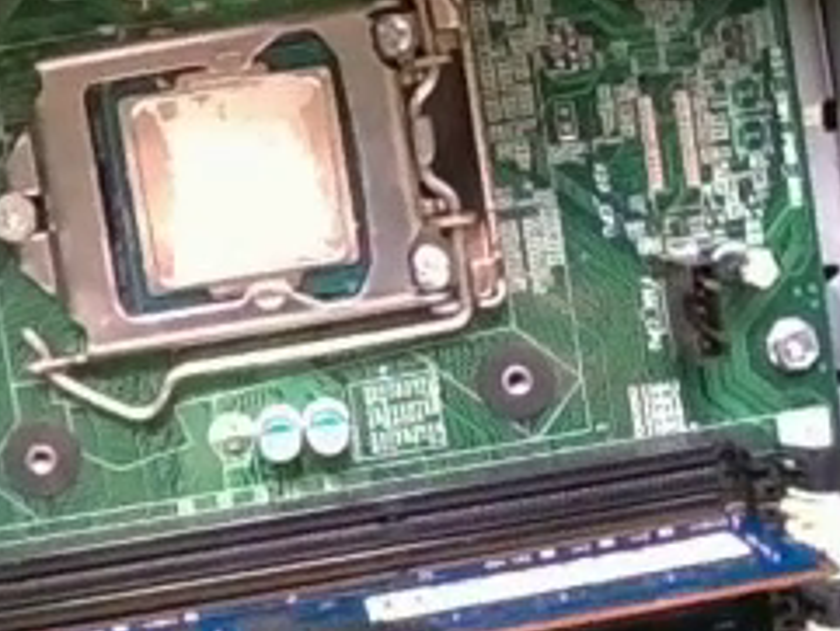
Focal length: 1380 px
### Pulling the processor socket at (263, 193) to centre it in the picture: is the trailing edge its left or right side?
left

### To find the processor socket in a copy of this photo flipped top-to-bottom, should you look on the left or right?
left

